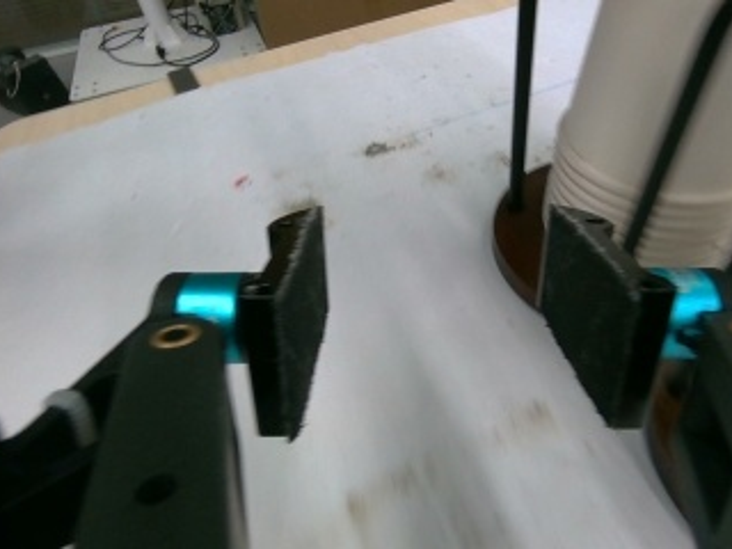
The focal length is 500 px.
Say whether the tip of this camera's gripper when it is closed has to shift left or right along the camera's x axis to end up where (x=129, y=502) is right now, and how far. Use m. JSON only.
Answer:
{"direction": "left", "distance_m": 0.037}

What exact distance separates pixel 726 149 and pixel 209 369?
155 millimetres

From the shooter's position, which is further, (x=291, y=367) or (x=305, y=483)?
(x=305, y=483)

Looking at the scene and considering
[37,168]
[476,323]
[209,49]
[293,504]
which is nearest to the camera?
[293,504]

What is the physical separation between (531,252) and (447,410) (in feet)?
0.250

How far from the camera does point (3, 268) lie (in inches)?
10.14

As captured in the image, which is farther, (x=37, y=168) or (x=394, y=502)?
(x=37, y=168)

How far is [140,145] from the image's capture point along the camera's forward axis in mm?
324

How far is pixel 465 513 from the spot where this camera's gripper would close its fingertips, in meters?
0.078

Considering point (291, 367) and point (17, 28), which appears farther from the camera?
point (17, 28)

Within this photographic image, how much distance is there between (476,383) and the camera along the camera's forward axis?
17.9 cm

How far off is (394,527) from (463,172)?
178mm

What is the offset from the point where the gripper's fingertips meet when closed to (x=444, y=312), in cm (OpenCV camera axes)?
(1.7, 0.9, 9.0)

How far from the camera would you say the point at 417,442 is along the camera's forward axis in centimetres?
16.7

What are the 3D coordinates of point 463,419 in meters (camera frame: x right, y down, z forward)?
(0.034, 0.050, 0.170)

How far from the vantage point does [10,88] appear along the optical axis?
5.543ft

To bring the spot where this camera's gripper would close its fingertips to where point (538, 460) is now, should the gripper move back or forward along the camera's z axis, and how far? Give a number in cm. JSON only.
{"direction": "forward", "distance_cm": 4.6}

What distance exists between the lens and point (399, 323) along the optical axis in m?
0.202

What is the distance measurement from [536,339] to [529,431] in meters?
0.038

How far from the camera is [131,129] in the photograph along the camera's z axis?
33.9cm

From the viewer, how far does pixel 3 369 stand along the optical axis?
213 mm

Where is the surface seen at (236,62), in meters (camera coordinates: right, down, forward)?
(-0.109, -0.180, 0.428)

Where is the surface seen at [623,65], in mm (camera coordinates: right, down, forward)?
(77, -62, 143)

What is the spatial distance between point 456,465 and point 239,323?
0.362 feet

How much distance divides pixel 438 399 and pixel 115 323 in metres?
0.144

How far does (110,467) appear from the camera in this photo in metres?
0.051

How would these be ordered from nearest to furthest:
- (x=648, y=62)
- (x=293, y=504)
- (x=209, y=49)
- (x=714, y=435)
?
(x=714, y=435)
(x=648, y=62)
(x=293, y=504)
(x=209, y=49)
